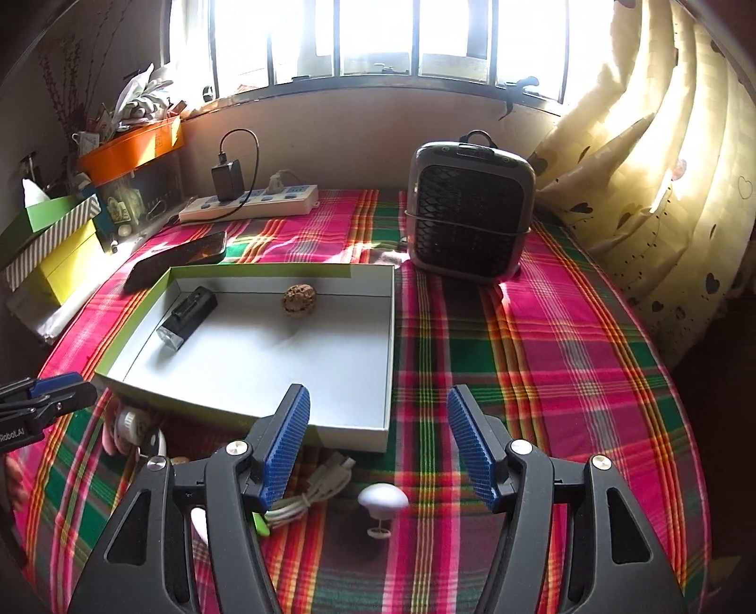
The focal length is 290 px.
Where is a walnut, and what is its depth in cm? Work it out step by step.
Pixel: (300, 299)
Edges: (282, 300), (316, 300)
Apparent size = 316 - 282 = 34 px
Real size ≈ 2.8 cm
Depth = focal length * real size / apparent size = 290 * 2.8 / 34 = 23.9 cm
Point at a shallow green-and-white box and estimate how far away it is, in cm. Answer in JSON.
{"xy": [232, 371], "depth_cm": 20.4}
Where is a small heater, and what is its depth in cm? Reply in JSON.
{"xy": [468, 195], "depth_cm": 22.5}
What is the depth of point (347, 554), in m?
0.117
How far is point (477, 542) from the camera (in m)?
0.119
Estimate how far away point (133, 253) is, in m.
0.369
